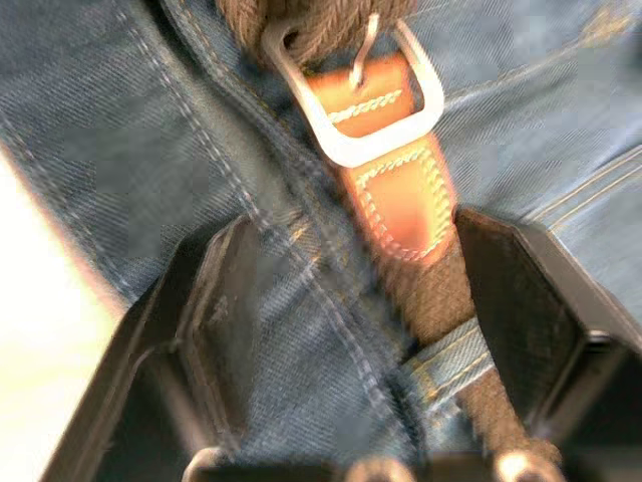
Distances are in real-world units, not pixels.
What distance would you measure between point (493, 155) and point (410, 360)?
8.0 cm

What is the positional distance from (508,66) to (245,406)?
15.5 centimetres

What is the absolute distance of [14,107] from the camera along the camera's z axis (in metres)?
0.092

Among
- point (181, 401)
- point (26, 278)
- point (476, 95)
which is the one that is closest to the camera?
point (181, 401)

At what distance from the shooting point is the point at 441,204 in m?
0.113

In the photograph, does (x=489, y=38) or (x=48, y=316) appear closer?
(x=48, y=316)

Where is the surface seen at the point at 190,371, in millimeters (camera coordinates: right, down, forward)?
(-20, 20, 59)

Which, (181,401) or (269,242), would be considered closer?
(181,401)

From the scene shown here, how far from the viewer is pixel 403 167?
0.111 metres

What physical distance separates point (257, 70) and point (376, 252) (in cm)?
6.1

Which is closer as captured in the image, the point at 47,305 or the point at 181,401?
the point at 181,401

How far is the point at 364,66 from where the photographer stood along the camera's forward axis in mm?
110

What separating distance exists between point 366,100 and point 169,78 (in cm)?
5.3

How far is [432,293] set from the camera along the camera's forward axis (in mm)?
114

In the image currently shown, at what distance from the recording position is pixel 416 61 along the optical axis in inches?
4.58

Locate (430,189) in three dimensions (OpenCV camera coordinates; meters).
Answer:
(0.031, -0.013, 0.113)

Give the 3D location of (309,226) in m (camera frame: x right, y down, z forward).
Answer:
(-0.003, -0.003, 0.108)

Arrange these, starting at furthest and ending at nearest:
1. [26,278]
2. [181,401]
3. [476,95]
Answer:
[476,95] > [26,278] > [181,401]

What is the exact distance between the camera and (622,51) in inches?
7.16

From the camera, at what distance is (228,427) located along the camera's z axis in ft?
0.217

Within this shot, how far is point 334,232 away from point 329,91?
3.8 cm

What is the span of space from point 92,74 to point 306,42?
0.054 m

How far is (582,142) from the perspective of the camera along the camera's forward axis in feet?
0.531
